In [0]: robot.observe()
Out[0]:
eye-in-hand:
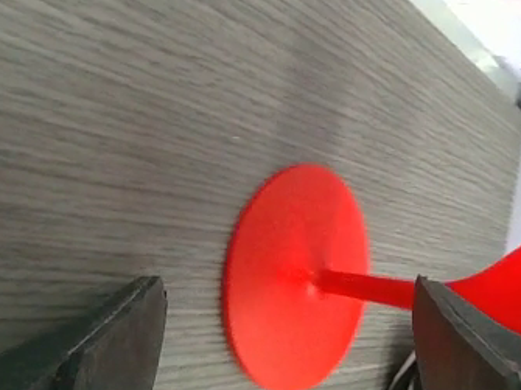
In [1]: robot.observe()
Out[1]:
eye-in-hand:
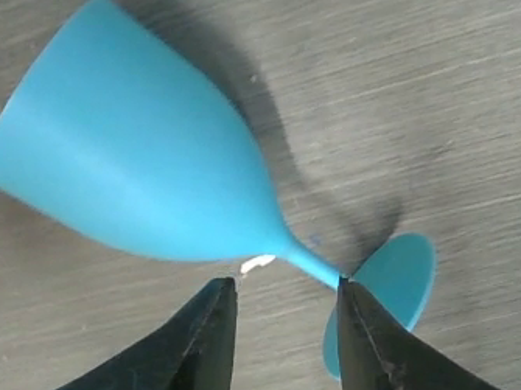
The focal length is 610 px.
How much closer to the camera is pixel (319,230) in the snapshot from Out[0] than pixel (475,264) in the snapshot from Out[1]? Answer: 95 mm
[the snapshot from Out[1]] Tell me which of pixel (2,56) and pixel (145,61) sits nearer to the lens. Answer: pixel (145,61)
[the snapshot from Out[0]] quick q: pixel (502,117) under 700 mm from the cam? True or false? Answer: true
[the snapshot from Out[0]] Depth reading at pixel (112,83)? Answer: 137 mm
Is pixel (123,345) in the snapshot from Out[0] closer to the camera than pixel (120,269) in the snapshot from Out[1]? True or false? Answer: true
